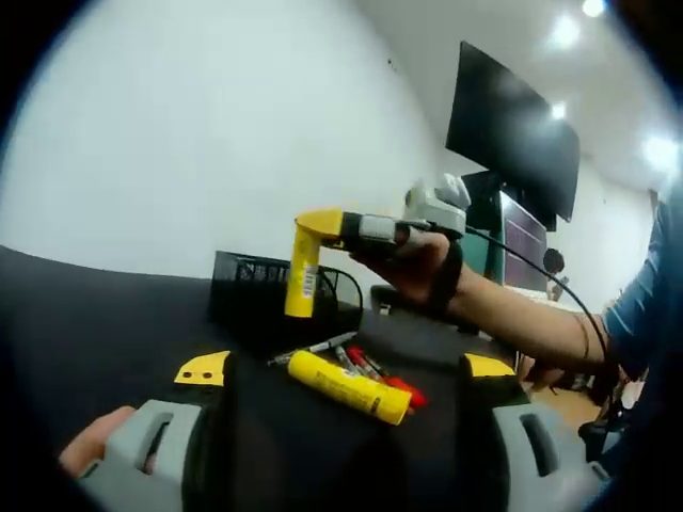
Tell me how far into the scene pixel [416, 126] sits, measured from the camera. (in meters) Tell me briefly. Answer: Pixel [416, 126] appears at a camera distance of 1.412 m.
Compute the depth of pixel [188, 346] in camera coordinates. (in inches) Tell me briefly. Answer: In this image, the depth of pixel [188, 346] is roughly 7.2 in.
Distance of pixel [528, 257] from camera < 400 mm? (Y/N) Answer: N
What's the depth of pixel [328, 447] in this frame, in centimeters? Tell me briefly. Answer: The camera sees pixel [328, 447] at a depth of 10.6 cm.
